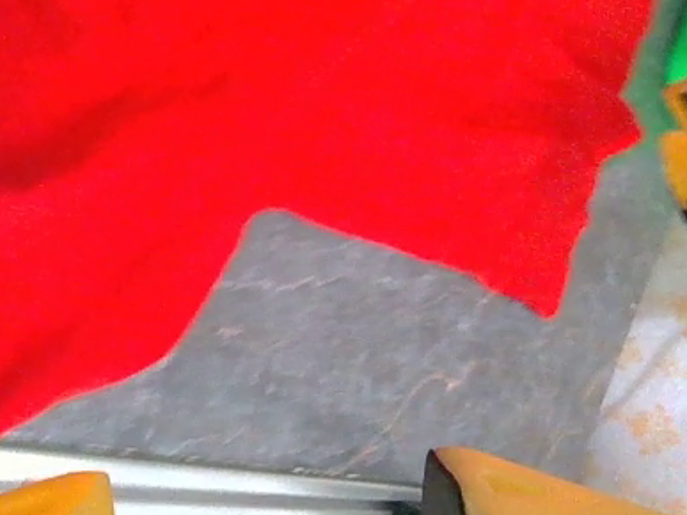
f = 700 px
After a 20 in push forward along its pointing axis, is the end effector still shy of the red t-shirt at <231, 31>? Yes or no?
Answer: No.
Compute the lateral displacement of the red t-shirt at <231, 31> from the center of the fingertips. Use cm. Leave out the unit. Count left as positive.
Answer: 1.6
